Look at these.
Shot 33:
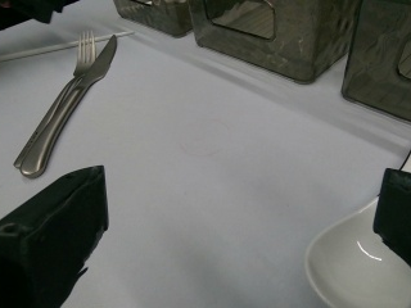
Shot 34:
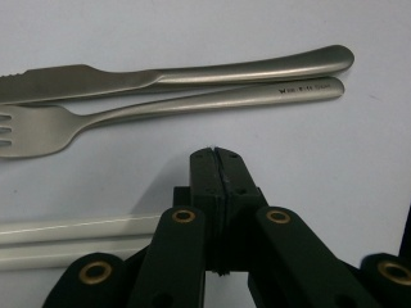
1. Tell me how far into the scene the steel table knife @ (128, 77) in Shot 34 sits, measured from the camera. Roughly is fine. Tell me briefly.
That's 129 millimeters.
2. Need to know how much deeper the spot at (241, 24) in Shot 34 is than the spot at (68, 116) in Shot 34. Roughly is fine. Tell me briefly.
I'd say 41 millimeters.
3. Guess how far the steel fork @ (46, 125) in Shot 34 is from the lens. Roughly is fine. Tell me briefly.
The depth is 114 millimeters.
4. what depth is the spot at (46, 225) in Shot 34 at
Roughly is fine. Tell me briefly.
Roughly 101 millimeters from the viewpoint.
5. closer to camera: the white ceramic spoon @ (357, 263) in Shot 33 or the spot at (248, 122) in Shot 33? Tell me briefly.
Closer: the white ceramic spoon @ (357, 263) in Shot 33
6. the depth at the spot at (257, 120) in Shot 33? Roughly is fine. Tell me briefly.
That's 215 millimeters.
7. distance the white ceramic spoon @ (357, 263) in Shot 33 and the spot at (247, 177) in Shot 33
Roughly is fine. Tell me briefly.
Roughly 77 millimeters.
